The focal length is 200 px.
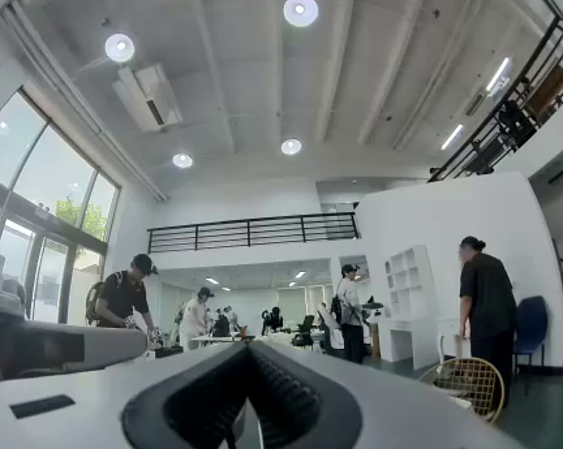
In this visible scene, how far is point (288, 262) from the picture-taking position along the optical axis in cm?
488.4

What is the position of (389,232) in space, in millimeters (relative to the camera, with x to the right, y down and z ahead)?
(2152, 119, 3814)

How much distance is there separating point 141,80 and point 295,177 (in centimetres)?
457.3

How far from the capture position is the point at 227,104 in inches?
187.17

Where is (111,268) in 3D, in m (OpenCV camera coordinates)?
(-3.933, 0.956, 3.470)

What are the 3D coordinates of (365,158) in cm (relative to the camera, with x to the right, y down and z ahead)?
(272.2, -214.8, 621.8)

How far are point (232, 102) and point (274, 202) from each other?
295.4 centimetres

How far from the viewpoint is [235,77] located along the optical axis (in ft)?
13.60

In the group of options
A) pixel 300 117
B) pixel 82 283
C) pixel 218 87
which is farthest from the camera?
pixel 300 117

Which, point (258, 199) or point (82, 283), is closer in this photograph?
point (82, 283)

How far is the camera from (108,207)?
3.94 m

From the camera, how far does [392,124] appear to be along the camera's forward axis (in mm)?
5704

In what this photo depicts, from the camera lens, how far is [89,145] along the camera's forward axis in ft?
10.00

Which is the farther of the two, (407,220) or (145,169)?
(145,169)

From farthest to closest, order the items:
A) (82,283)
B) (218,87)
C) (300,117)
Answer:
(300,117) > (218,87) > (82,283)

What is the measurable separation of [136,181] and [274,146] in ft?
14.27

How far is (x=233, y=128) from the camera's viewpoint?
546.0 cm

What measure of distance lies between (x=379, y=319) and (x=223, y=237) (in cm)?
417.7

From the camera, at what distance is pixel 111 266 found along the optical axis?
3.50m

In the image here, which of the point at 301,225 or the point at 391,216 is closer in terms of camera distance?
the point at 391,216

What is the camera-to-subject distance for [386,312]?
12.097ft

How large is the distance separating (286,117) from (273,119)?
47.4 centimetres

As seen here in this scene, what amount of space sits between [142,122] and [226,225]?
3328 mm
